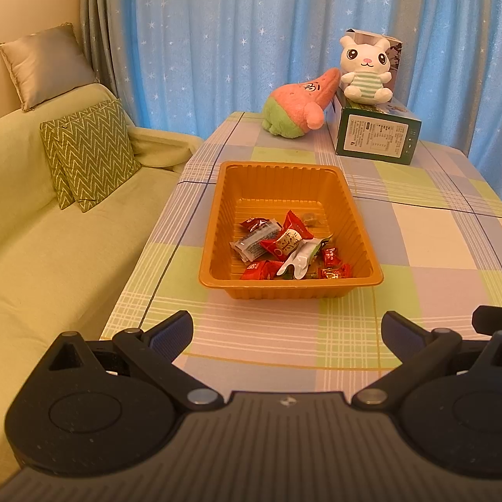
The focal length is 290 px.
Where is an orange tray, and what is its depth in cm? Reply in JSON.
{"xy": [248, 189], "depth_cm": 51.5}
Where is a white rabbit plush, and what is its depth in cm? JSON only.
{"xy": [365, 63], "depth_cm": 57.0}
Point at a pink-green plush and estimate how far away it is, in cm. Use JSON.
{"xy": [294, 108], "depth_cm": 67.0}
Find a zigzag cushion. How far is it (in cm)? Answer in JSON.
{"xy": [93, 145], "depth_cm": 93.0}
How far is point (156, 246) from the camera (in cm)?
42.3
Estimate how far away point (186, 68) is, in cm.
105.0
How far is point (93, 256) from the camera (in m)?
0.81
